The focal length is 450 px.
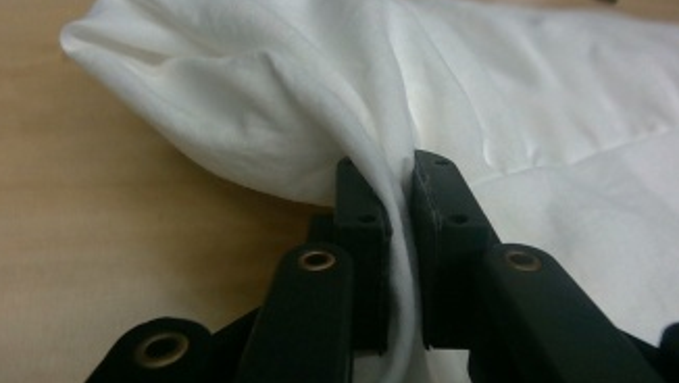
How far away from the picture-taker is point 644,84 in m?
0.25

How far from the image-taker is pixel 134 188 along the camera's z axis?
16.4cm

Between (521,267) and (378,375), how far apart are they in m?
0.03

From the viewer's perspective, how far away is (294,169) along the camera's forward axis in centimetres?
12.2

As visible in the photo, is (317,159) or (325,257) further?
(317,159)

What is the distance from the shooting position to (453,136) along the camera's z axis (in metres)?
0.18

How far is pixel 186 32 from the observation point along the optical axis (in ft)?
0.45

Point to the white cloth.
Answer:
(575,103)

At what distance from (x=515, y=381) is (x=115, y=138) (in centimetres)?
16.5

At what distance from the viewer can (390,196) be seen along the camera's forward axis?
0.09 metres

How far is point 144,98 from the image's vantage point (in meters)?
0.12

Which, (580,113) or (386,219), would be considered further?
(580,113)

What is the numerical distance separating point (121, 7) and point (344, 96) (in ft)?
0.25

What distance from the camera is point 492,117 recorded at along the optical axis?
0.648 ft

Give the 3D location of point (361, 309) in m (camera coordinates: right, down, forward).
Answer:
(0.004, 0.021, 0.081)

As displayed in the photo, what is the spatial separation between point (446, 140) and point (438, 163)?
78mm

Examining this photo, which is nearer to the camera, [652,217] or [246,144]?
[246,144]

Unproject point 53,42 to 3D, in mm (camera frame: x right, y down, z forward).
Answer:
(-125, -65, 197)
